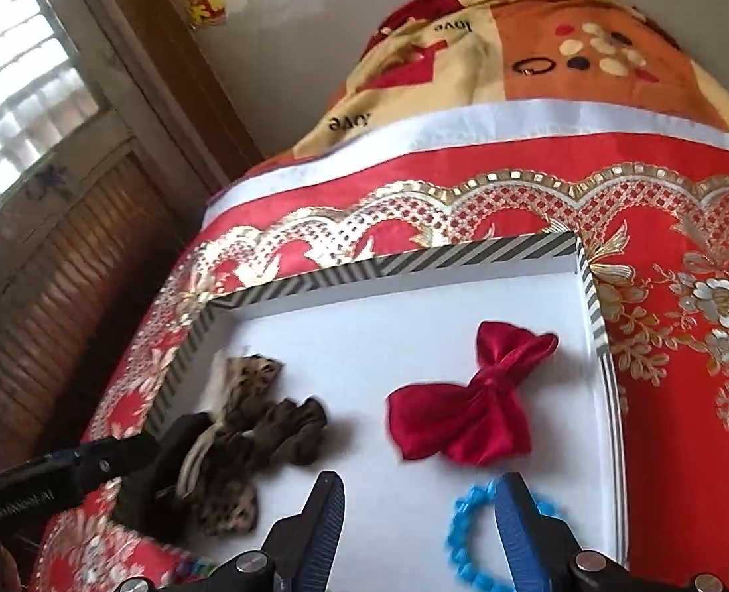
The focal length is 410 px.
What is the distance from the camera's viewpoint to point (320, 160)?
465 millimetres

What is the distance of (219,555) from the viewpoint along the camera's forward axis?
0.695ft

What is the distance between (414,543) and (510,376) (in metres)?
0.101

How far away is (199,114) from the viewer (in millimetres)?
732

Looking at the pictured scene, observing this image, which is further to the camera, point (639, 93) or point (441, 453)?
point (639, 93)

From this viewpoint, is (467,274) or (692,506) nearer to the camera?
(692,506)

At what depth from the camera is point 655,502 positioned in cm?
13.9

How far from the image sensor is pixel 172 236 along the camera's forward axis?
28.19 inches

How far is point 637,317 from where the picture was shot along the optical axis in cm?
21.9

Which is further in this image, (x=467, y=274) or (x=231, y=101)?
(x=231, y=101)

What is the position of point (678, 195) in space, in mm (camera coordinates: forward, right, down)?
(252, 243, -97)

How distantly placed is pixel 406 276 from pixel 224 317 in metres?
0.188

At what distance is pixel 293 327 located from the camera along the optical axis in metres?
0.345

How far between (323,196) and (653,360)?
34.8 centimetres

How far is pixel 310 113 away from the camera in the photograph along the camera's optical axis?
0.767m

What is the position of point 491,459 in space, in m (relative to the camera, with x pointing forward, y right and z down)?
(0.172, 0.059, 0.075)

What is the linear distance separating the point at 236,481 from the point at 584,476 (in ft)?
0.698
